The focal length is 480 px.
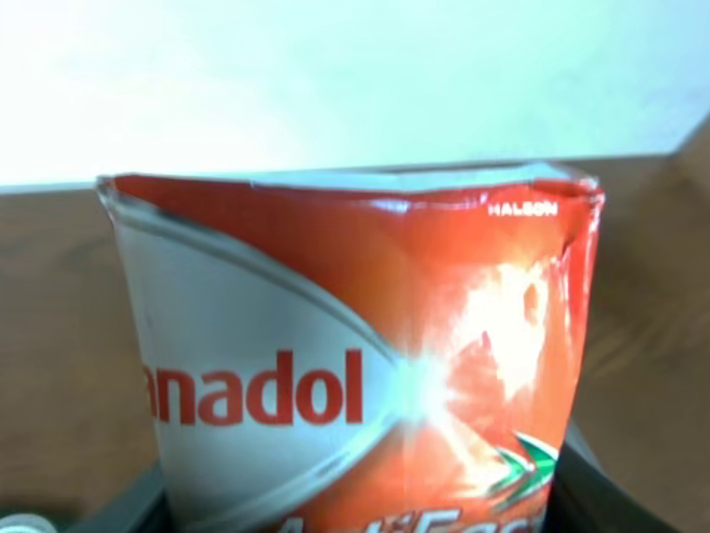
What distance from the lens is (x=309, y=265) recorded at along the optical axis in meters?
0.065

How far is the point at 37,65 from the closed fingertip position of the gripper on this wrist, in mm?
462

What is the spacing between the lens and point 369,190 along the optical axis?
6.7 centimetres

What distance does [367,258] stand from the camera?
6.5 centimetres

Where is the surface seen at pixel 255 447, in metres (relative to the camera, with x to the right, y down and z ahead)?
(-0.013, 0.024, 0.063)

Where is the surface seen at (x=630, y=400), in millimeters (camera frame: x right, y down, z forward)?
(304, 148, 524)

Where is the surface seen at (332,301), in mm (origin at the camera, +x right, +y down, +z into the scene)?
(-3, 5, 65)

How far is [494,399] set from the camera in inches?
2.58

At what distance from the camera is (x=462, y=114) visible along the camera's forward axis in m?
0.625

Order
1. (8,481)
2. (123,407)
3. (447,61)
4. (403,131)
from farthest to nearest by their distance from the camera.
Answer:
1. (403,131)
2. (447,61)
3. (123,407)
4. (8,481)

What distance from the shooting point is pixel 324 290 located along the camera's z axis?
6.5 centimetres

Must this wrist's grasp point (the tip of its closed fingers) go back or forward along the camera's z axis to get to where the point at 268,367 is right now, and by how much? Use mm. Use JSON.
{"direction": "back", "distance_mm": 31}

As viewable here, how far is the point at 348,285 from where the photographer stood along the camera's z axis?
0.213 feet

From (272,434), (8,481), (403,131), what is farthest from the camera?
(403,131)

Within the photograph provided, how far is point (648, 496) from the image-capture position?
45.7 centimetres

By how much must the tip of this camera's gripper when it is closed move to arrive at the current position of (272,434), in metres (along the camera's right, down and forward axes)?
(-0.010, -0.012, -0.032)

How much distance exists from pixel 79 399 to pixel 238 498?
15.58 inches

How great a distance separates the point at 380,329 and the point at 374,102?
53.6cm

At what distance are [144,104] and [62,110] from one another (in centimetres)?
7.1

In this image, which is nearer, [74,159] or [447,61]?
[74,159]

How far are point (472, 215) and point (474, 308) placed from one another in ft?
0.042

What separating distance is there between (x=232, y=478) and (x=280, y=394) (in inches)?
0.51

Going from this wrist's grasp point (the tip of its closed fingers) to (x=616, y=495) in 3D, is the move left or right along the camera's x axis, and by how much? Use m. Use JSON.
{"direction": "right", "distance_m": 0.035}

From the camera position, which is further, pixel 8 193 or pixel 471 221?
pixel 8 193

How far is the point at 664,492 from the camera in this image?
464 millimetres

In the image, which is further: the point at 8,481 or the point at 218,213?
the point at 8,481

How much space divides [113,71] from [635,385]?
629mm
